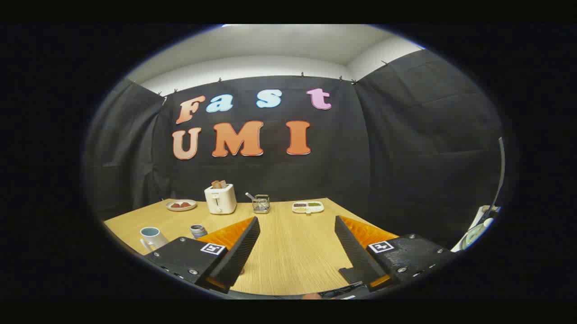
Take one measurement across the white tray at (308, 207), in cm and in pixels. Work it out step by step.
Physical size: about 17.8 cm
Edges: (291, 207), (323, 207)
Size in pixels = 323 - 291 = 32 px
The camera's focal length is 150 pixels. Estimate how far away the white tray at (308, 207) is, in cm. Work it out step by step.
Depth = focal length * physical size / size in pixels = 150 * 17.8 / 32 = 83.4 cm
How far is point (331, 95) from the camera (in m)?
1.05
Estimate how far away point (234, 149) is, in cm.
96.2
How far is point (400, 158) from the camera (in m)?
0.77
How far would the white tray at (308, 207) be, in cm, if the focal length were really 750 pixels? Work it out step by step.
Depth = focal length * physical size / size in pixels = 750 * 17.8 / 32 = 417.2 cm
